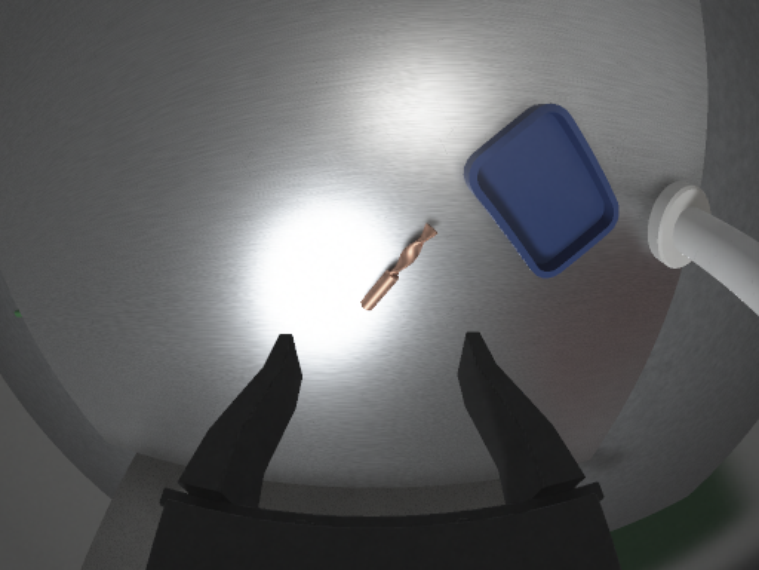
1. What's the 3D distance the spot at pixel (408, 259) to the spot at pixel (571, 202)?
~14.8cm
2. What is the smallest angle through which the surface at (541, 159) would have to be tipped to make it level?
~0°
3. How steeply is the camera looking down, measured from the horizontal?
~61°
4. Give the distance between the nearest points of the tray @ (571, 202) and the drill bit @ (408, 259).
~4.1cm
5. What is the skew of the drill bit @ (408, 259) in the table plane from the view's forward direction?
~32°
